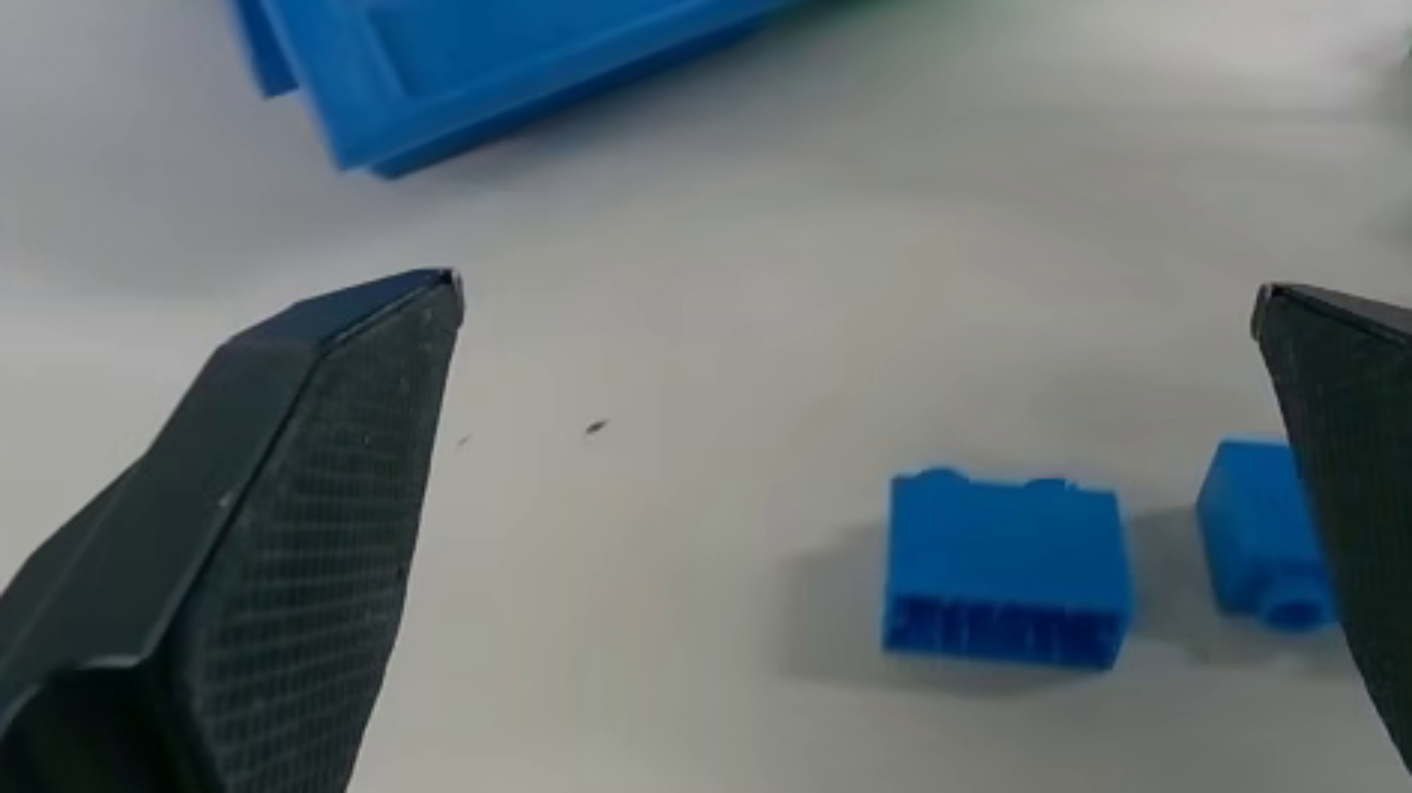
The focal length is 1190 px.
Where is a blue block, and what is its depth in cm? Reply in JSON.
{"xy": [1000, 570], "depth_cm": 15.2}
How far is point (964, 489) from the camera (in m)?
0.162
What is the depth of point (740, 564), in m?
0.171
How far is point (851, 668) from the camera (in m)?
0.158
